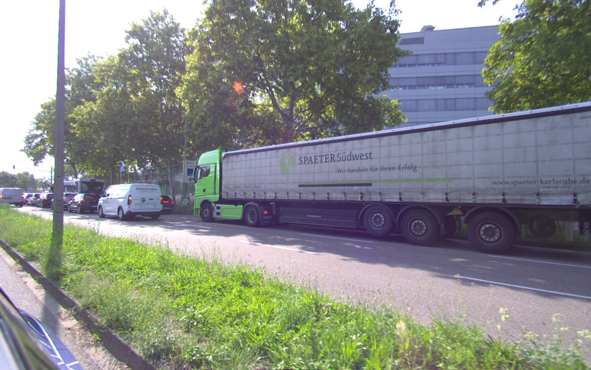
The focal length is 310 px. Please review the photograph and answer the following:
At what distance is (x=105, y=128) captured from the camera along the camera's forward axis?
2437 cm

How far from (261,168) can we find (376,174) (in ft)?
17.6

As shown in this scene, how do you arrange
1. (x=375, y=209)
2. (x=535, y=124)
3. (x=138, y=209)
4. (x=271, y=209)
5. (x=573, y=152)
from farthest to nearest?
(x=138, y=209) → (x=271, y=209) → (x=375, y=209) → (x=535, y=124) → (x=573, y=152)

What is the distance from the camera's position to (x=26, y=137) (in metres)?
44.8

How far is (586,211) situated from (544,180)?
1.01 meters

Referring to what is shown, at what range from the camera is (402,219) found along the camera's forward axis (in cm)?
966

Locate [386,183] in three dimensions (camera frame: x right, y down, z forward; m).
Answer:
(3.00, 0.00, 9.66)

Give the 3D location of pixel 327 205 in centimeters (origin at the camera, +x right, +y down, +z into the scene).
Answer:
(139, 81, 1178)

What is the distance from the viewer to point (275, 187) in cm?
1281

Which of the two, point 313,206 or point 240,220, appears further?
point 240,220

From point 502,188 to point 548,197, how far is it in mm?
924

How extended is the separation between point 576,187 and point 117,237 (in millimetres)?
12324

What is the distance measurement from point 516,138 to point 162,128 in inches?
1187

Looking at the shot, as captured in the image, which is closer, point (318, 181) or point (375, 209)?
point (375, 209)

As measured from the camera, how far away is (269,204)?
1537 centimetres

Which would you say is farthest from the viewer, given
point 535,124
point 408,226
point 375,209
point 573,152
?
point 408,226

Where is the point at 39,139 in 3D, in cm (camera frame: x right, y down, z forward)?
(-3717, -644, 4544)

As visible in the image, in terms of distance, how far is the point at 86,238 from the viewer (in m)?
7.48

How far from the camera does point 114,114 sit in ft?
81.3

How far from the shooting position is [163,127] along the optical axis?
93.3ft

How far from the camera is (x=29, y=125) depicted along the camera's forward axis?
146 ft

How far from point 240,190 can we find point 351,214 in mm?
5885

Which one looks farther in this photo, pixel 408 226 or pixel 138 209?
pixel 138 209
